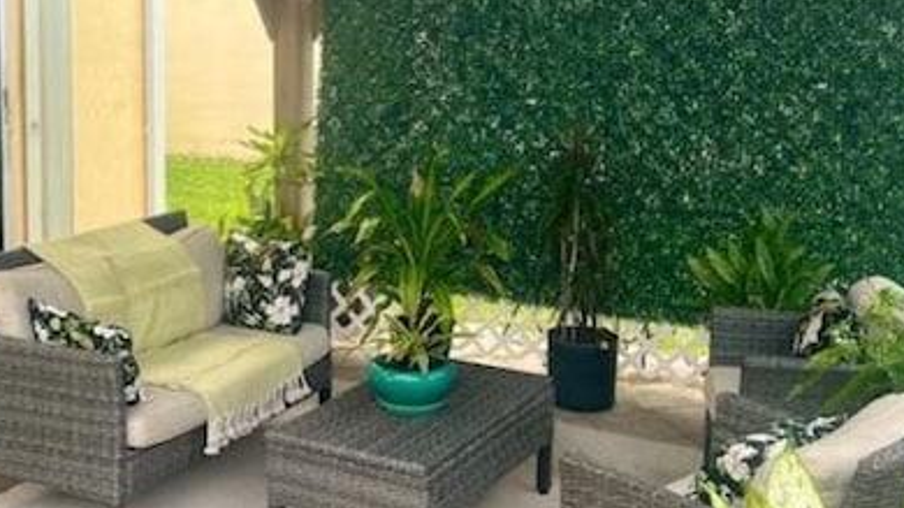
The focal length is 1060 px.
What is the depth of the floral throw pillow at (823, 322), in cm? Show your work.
Opposite edges: (837, 287), (801, 357)
Physical size ≈ 28.9 cm
Size in the image = √((837 - 801)² + (357 - 287)²) = 79 px
Distance from the camera = focal length × physical size / size in the image = 1060 × 28.9 / 79 = 387.8 cm
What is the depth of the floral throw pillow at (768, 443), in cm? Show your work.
Opposite edges: (697, 500), (827, 414)
Physical size ≈ 36.5 cm
Size in the image = √((827 - 697)² + (500 - 414)²) = 156 px
Distance from the camera = focal length × physical size / size in the image = 1060 × 36.5 / 156 = 248.0 cm
